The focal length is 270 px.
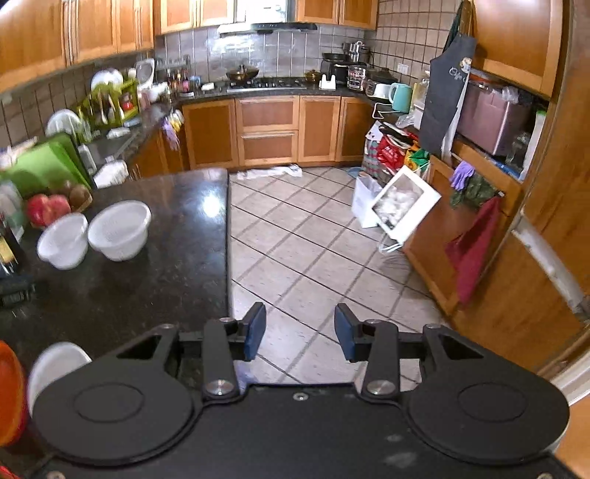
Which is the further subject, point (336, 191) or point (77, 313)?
point (336, 191)

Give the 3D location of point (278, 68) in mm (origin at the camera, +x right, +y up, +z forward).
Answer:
(-264, 1910, 2568)

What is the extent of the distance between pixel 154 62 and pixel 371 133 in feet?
7.599

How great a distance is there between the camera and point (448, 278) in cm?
137.8

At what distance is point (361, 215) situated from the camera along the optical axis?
7.172 ft

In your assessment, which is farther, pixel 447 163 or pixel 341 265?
pixel 341 265

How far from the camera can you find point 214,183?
0.610m

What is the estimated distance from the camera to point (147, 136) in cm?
138.9

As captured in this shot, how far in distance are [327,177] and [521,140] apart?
2.045m

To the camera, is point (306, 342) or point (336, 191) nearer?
point (306, 342)

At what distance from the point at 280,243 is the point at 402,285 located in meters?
0.905

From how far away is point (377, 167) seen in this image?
7.265 ft

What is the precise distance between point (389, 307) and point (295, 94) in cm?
198.8

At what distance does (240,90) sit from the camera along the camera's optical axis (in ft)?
7.270

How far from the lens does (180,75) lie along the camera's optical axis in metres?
2.167

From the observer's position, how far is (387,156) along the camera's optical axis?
1.974 metres

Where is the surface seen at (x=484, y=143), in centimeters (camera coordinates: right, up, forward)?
(83.4, 46.0, 100.5)

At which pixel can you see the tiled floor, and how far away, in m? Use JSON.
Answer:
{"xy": [302, 240], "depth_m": 2.014}
